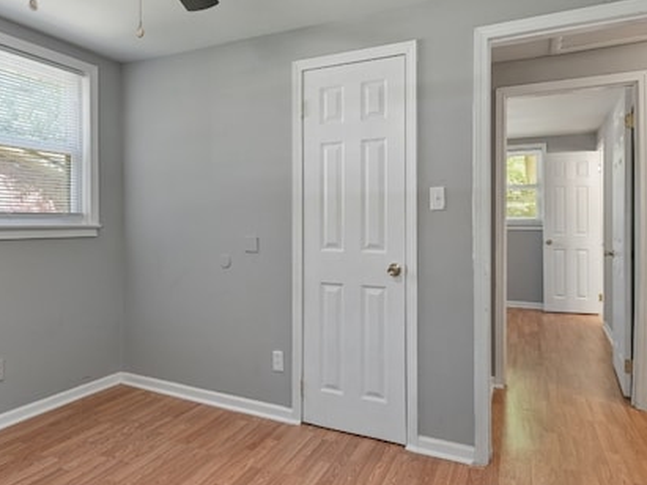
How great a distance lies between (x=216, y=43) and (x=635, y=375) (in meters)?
3.52

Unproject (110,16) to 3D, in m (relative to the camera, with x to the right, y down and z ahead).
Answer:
(-1.22, -1.31, 2.47)

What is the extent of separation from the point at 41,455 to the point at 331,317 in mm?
1657

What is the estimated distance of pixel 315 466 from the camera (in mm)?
2209

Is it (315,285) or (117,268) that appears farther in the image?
(117,268)

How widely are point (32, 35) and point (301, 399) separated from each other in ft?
9.16

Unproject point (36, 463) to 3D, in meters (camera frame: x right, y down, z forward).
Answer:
(-1.43, 1.10, 2.29)

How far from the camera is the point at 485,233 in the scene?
82.7 inches

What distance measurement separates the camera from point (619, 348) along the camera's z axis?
315cm

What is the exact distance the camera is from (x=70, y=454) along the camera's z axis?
238 centimetres

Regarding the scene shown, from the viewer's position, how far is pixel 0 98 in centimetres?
258

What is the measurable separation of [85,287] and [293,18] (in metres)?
2.29

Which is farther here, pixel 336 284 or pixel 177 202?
pixel 177 202

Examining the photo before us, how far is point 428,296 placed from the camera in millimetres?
2267

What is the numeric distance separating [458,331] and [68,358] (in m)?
2.56

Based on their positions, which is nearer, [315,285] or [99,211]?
[315,285]

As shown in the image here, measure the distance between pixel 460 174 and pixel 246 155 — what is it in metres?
1.38

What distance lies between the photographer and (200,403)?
3.00 m

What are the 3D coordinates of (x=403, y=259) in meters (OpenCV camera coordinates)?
(0.44, 0.08, 2.31)

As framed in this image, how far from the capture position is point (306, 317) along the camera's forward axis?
262 cm

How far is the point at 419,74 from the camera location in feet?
7.26
